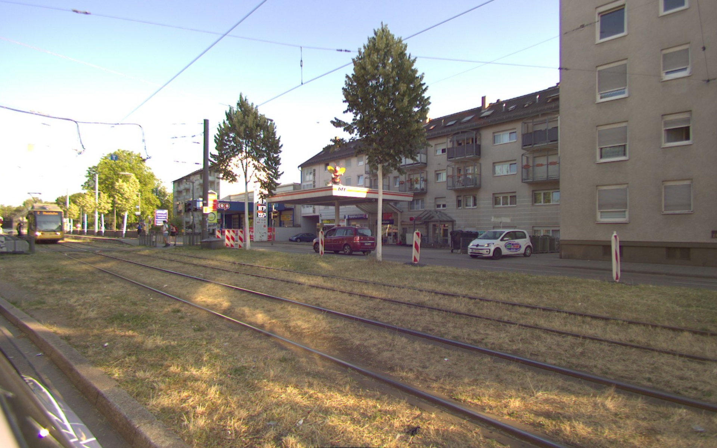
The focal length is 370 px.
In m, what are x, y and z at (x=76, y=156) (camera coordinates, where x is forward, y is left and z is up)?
(21.22, 15.76, 3.65)

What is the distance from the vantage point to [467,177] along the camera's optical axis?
38.2 metres

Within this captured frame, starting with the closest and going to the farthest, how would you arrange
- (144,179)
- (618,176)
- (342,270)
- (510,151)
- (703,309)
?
(703,309), (342,270), (618,176), (510,151), (144,179)

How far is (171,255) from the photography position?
2002 cm

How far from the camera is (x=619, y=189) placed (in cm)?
1663

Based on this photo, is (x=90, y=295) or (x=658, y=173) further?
(x=658, y=173)

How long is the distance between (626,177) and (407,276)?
492 inches

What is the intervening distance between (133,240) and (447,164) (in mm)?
31983

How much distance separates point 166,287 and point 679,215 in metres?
18.9

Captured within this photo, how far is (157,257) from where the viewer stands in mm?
19021

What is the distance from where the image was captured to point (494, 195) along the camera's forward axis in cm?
3624

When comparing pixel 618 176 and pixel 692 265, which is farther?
pixel 618 176

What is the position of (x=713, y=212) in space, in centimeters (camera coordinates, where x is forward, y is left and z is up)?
(1436, -1391, 38)

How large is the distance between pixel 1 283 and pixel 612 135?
73.8 ft

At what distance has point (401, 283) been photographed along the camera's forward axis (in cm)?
949

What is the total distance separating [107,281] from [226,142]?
11095 millimetres

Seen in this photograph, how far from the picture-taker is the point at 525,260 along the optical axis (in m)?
18.0

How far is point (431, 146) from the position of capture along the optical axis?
13.9 m

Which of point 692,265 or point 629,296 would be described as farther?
point 692,265

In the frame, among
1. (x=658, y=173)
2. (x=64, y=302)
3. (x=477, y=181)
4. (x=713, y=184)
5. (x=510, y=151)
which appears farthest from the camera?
(x=477, y=181)

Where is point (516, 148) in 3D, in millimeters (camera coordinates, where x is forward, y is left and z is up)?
(34521, -15151, 6723)

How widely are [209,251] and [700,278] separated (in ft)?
71.4

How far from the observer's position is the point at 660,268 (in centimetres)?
1387
